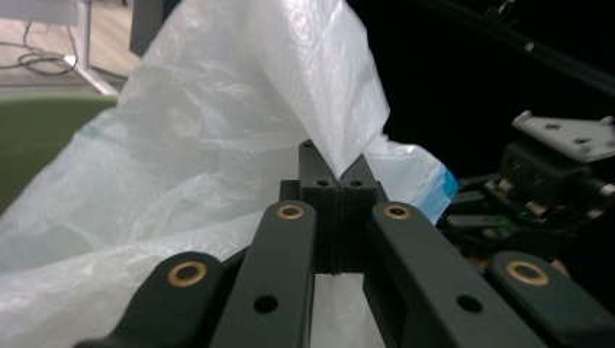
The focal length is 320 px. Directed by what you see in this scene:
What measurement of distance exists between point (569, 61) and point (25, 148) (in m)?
1.068

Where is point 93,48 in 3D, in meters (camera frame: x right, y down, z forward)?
(-1.422, -0.835, 2.074)

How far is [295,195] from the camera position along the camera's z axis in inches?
3.77

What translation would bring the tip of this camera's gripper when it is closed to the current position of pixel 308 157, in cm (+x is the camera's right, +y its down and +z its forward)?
(-0.4, -0.1, 0.2)

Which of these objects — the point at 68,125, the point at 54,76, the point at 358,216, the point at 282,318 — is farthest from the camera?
the point at 54,76

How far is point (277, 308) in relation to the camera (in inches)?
1.98

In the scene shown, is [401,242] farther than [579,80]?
No

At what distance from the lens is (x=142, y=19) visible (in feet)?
5.743

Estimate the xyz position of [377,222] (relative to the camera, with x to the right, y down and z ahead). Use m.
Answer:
(0.017, 0.011, 0.074)

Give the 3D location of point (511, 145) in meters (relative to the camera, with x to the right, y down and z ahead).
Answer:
(0.143, -0.020, 0.219)

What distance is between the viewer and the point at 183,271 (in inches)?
2.36

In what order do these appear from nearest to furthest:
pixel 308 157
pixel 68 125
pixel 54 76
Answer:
1. pixel 308 157
2. pixel 68 125
3. pixel 54 76

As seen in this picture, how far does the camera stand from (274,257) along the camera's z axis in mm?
62

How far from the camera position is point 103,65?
1.939 m

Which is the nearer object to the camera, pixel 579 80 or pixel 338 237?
pixel 338 237

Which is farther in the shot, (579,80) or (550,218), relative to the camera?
(579,80)

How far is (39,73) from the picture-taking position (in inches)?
63.97

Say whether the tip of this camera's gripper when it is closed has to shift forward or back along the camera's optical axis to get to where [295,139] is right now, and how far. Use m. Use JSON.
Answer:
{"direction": "forward", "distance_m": 0.034}

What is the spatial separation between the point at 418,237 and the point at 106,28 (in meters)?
3.077

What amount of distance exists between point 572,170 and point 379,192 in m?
0.169

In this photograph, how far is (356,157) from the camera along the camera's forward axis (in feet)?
0.355

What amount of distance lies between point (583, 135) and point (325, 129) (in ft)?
0.635

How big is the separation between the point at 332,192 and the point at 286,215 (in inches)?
0.65

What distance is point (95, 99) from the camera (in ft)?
0.628

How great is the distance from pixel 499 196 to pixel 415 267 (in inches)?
8.08

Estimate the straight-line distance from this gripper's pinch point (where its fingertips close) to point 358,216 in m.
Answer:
0.027

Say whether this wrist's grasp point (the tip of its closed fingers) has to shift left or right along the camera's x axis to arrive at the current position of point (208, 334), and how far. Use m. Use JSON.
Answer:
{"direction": "left", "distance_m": 0.022}
